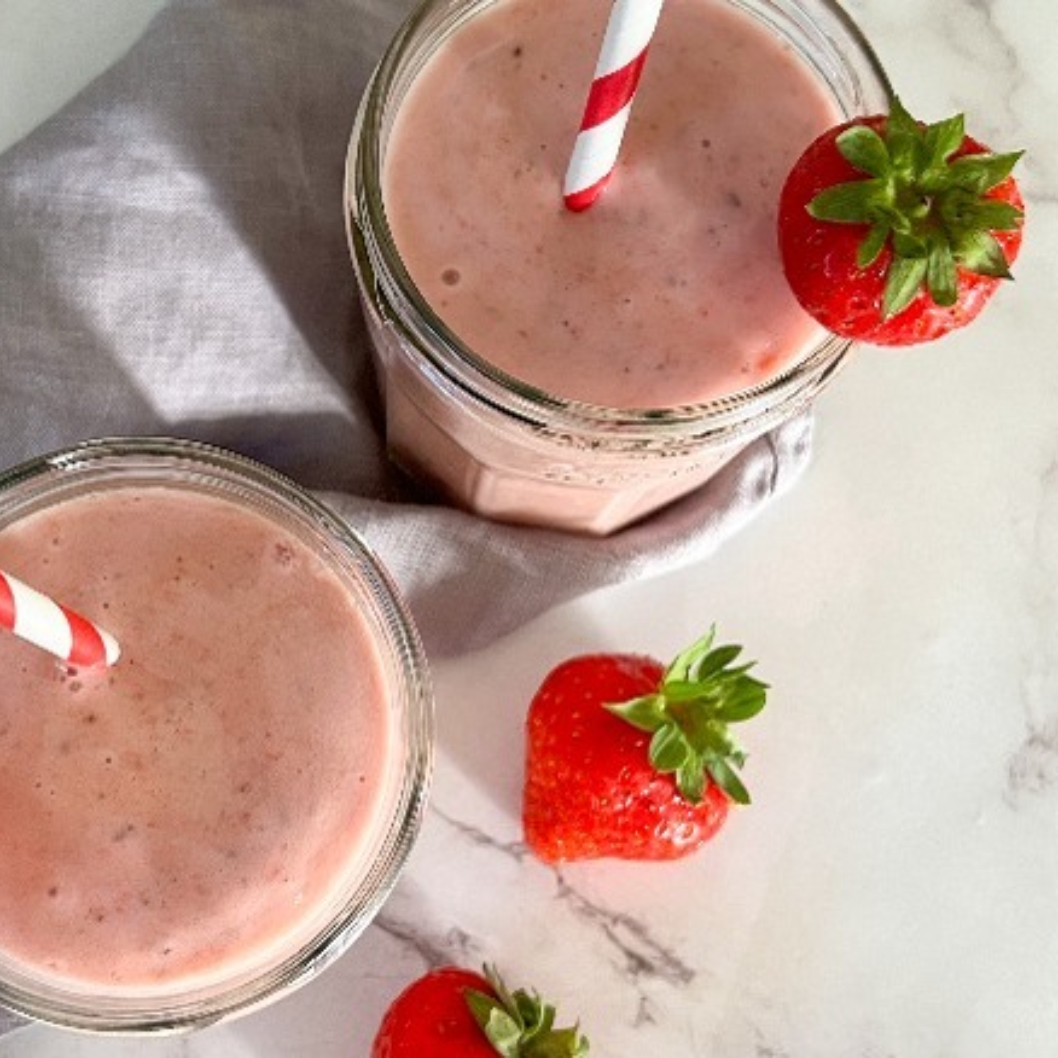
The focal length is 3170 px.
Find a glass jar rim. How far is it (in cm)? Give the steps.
Pixel: (390, 650)
Opposite edges: (90, 443), (283, 993)
Apparent size = √((283 - 90)² + (993 - 443)²) = 583 px
True size ≈ 8.6 cm
Distance from the camera = focal length · true size / apparent size = 3170 · 8.6 / 583 = 46.8 cm
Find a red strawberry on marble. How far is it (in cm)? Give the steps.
Pixel: (636, 754)
Opposite edges: (527, 834), (747, 672)
Apparent size = √((747 - 527)² + (834 - 672)²) = 273 px
True size ≈ 4.1 cm
Distance from the camera = focal length · true size / apparent size = 3170 · 4.1 / 273 = 47.6 cm
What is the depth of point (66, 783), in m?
0.46
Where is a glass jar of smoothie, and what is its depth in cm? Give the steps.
Pixel: (160, 745)
Opposite edges: (121, 440), (199, 1025)
Apparent size = √((199 - 121)² + (1025 - 440)²) = 590 px
True size ≈ 8.7 cm
Distance from the camera = focal length · true size / apparent size = 3170 · 8.7 / 590 = 46.7 cm
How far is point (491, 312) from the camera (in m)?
0.46
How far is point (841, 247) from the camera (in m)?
0.44
